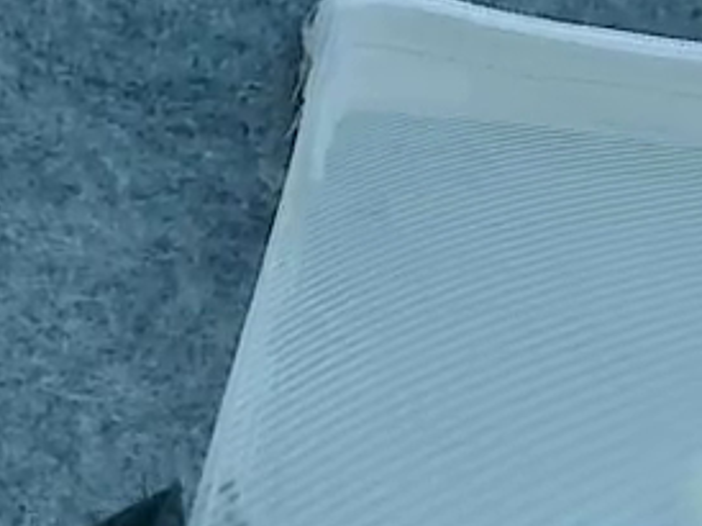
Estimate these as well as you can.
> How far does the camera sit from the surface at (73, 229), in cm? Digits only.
25.5
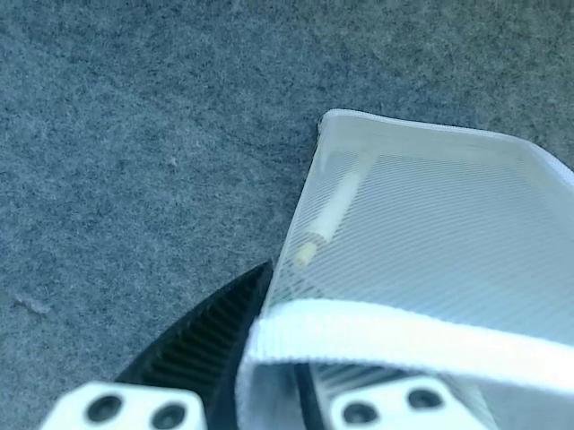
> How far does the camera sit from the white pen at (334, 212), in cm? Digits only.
23.9
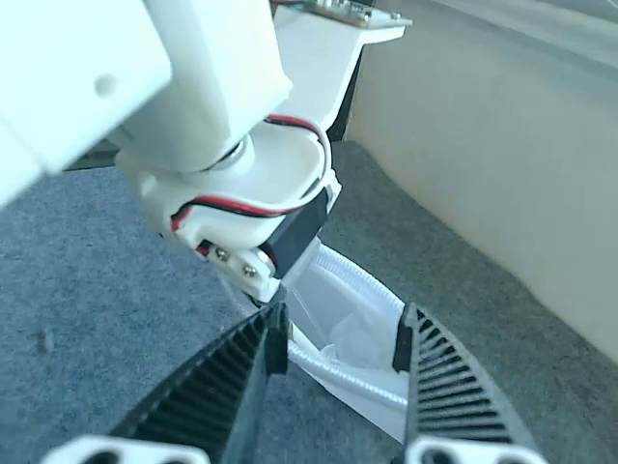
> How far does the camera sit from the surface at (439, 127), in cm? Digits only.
55.3
